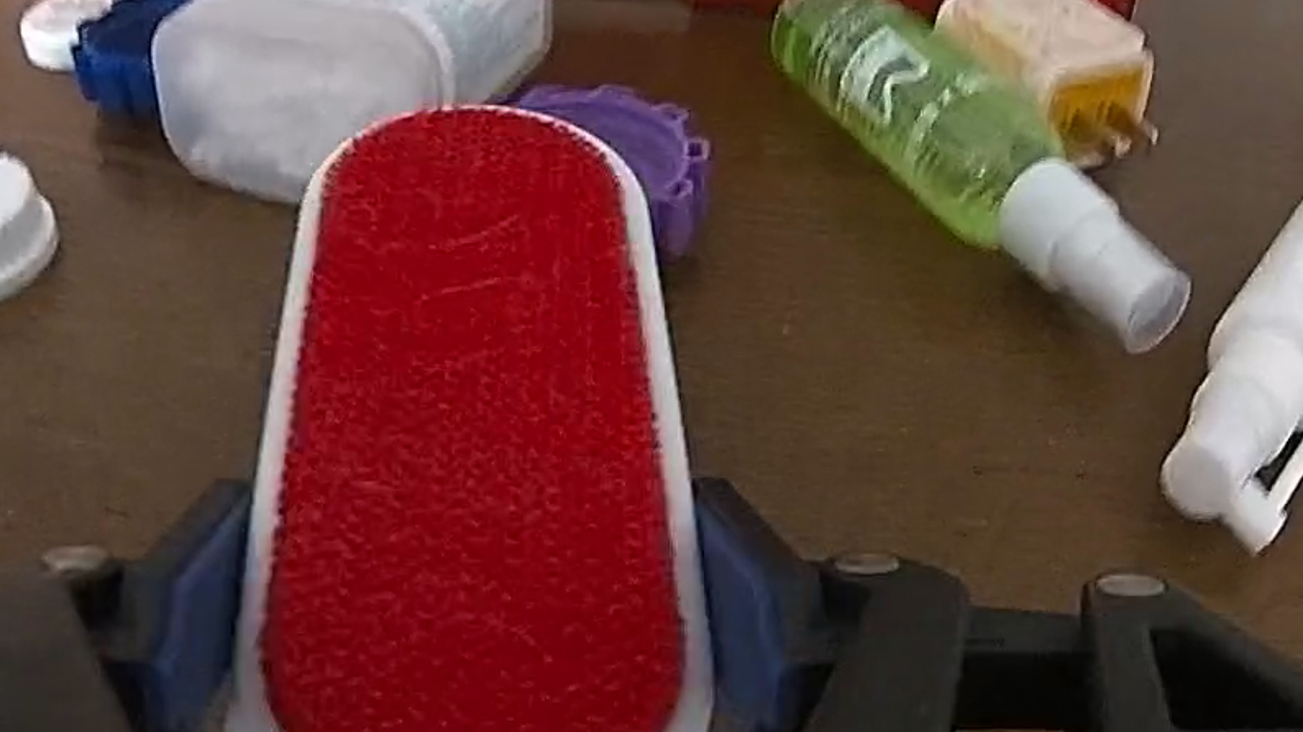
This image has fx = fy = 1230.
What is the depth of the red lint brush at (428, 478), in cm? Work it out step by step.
True size ≈ 4.8 cm
Edge pixels: (255, 486), (690, 466)
Size in pixels = √((690 - 255)² + (486 - 466)²) = 435 px
Distance from the camera = focal length · true size / size in pixels = 1230 · 4.8 / 435 = 13.6 cm
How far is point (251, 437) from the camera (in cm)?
21.7
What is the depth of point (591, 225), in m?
0.16
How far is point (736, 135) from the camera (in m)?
0.29
